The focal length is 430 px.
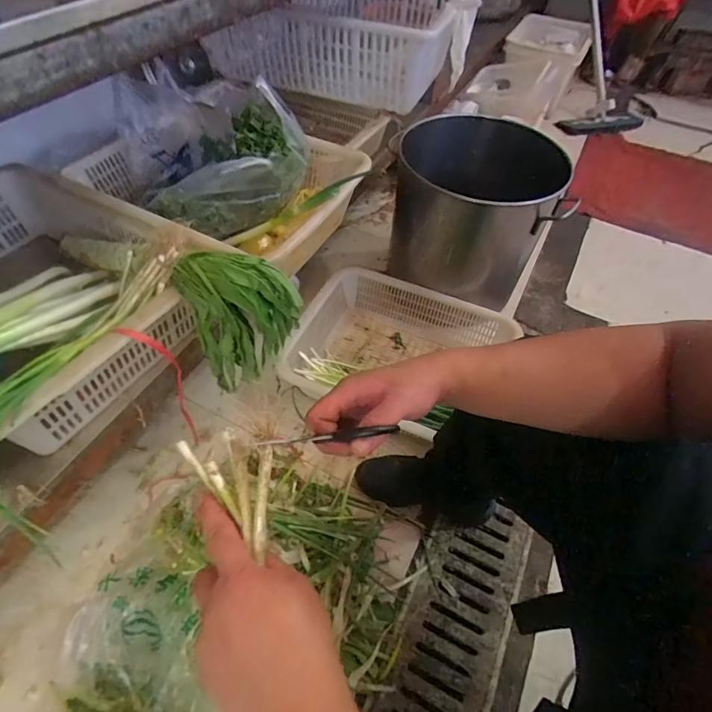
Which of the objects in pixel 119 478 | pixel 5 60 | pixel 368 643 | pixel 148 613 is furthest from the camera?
pixel 119 478

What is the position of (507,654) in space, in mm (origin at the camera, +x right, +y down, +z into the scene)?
(267, 527, 766)

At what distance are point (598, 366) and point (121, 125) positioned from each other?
0.976 meters

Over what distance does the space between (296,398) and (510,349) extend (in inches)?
28.57

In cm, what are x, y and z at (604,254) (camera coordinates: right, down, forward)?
(81.5, -33.5, 142.4)

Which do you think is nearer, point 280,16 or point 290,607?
point 290,607

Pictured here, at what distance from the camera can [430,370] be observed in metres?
0.391

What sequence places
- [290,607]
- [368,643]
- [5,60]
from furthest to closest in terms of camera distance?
1. [368,643]
2. [5,60]
3. [290,607]

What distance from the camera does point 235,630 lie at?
0.887 feet

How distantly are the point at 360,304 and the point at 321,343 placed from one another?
7.50 inches

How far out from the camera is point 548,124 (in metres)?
1.936

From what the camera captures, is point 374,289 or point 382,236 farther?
point 382,236

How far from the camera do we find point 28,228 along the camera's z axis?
91.7 cm

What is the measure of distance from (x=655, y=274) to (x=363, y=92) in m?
1.070

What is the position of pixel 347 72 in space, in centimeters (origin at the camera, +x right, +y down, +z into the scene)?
(-2.2, -73.8, 112.7)

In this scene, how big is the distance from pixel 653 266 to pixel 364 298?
0.973 m

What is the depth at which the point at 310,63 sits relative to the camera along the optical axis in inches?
44.17

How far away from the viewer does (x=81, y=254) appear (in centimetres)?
82.4

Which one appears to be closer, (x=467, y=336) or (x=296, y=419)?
(x=296, y=419)

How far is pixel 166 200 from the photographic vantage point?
797 mm

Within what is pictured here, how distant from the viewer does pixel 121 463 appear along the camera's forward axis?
3.113 feet

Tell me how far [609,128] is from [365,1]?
1403 millimetres

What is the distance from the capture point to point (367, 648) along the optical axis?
2.476 ft
